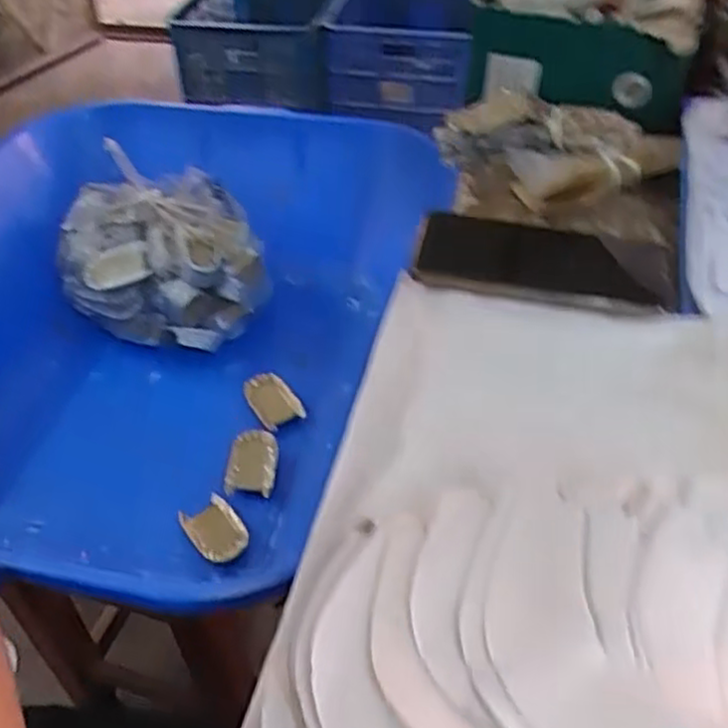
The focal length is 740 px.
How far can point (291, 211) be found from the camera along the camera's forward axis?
0.880 metres

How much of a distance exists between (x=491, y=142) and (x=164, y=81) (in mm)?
1827

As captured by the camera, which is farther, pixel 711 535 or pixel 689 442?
pixel 689 442

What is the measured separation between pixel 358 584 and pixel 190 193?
1.974ft

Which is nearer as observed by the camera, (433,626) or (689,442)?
(433,626)

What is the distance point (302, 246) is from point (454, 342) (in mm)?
464

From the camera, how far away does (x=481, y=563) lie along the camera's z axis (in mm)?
275

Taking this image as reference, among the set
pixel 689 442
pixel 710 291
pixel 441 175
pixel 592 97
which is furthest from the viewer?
pixel 441 175

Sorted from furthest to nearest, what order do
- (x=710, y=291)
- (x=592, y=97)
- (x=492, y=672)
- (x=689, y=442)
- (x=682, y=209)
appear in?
(x=592, y=97)
(x=682, y=209)
(x=710, y=291)
(x=689, y=442)
(x=492, y=672)

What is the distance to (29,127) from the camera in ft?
2.638

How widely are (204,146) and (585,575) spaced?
30.16 inches

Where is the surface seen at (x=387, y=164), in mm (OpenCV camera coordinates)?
(26, -220, 812)

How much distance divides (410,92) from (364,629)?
5.928 ft

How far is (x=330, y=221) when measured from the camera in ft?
2.815

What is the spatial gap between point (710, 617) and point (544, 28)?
479 millimetres

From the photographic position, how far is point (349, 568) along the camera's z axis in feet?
0.993

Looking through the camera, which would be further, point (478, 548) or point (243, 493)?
point (243, 493)

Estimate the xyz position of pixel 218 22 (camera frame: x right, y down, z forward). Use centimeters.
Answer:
(-38.9, -91.2, 195.1)

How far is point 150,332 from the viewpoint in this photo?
77.1cm

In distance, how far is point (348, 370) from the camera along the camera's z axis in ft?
2.451

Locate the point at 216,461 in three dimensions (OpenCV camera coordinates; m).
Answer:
(-0.139, 0.092, 0.690)

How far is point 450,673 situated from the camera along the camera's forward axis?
0.244m

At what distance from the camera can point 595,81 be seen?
0.616 metres
